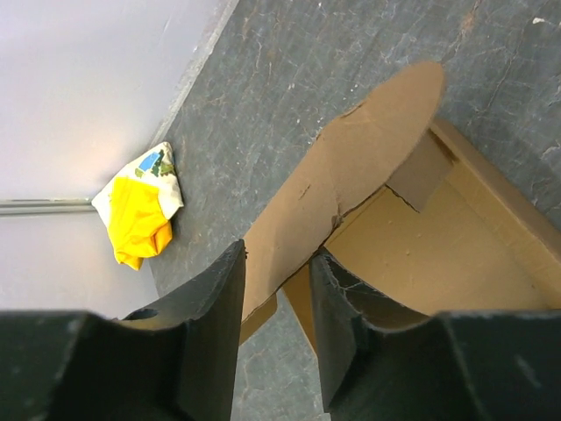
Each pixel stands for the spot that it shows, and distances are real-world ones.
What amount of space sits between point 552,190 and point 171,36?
1.937 feet

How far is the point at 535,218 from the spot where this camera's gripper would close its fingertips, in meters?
0.23

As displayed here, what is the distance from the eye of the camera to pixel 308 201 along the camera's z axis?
0.485 ft

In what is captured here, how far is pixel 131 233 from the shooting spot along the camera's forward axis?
734mm

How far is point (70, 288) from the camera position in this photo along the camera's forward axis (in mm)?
820

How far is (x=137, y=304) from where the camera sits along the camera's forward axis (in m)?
0.89

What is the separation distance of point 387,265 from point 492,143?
16.4 centimetres

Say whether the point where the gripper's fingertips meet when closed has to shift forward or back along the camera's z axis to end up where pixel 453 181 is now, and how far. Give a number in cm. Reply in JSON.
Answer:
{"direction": "forward", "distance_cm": 16.5}

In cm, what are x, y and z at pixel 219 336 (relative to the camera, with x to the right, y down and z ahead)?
(-1.6, 3.2, 8.9)

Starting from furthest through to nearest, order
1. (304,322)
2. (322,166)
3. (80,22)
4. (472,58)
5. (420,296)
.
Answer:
(80,22) → (304,322) → (420,296) → (472,58) → (322,166)

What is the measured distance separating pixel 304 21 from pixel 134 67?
33.5cm

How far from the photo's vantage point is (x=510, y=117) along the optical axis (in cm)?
29.7

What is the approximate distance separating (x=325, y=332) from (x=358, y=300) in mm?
26

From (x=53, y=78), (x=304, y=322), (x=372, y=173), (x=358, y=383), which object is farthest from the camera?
(x=53, y=78)

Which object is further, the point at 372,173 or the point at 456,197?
the point at 456,197

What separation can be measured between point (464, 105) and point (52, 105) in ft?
2.22

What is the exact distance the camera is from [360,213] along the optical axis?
0.41 m

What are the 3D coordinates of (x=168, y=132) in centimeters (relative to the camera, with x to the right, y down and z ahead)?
(-25.4, -17.9, 77.7)

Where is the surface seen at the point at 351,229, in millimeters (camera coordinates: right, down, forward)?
(89, 22, 424)

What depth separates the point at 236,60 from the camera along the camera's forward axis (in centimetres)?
58.1

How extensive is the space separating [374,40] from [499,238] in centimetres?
25.2

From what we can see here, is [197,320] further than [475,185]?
No

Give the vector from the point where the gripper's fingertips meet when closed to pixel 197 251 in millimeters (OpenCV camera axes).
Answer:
(-169, 65, 556)

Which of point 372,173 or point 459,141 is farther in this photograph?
point 459,141

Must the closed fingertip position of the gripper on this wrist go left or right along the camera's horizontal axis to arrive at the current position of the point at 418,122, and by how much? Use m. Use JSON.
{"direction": "right", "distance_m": 0.050}

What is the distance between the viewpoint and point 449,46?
1.088 feet

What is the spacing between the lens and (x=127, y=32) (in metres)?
0.56
